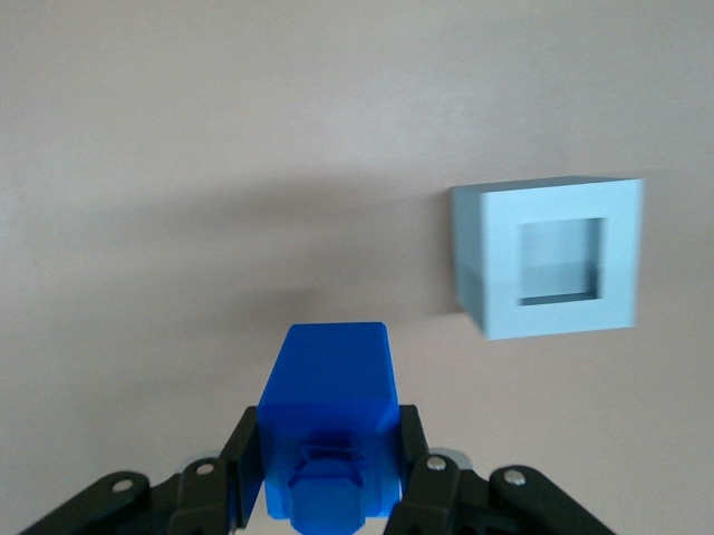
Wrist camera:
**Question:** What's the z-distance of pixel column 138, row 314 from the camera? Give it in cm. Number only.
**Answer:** 33.8

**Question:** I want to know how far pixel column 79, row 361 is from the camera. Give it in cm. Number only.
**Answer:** 34.5

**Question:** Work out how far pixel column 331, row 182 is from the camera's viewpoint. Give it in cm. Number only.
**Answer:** 31.7

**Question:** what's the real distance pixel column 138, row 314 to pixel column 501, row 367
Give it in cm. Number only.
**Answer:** 29.5

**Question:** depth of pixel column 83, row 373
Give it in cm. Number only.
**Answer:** 34.8

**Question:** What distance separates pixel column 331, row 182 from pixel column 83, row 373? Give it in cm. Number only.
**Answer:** 25.6

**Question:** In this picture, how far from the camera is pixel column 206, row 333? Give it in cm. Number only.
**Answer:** 34.2

